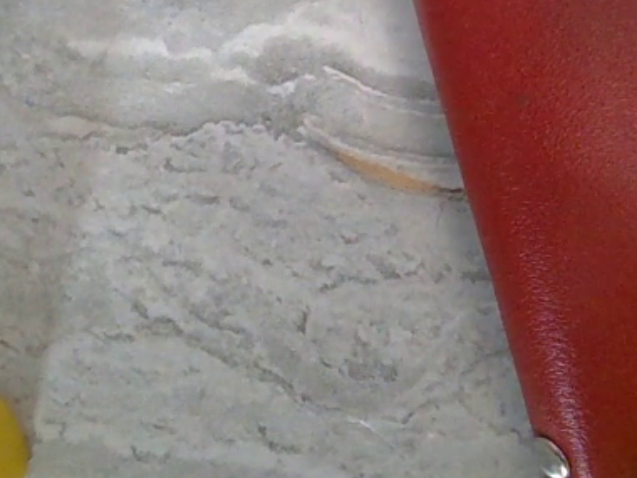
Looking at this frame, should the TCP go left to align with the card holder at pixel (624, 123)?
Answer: No.
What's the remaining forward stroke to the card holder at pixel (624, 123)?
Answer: 0.9 cm.
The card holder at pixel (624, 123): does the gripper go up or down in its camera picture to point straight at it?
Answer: Up.
